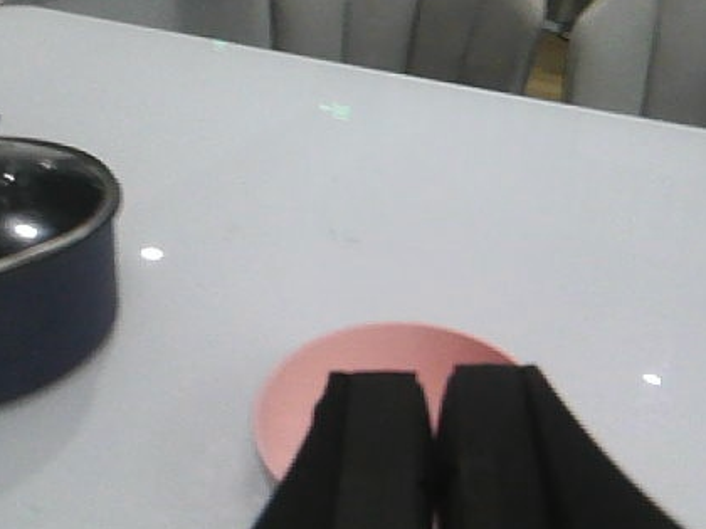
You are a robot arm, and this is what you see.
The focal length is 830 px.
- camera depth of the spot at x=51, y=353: 45 cm
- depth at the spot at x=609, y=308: 56 cm
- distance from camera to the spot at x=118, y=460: 43 cm
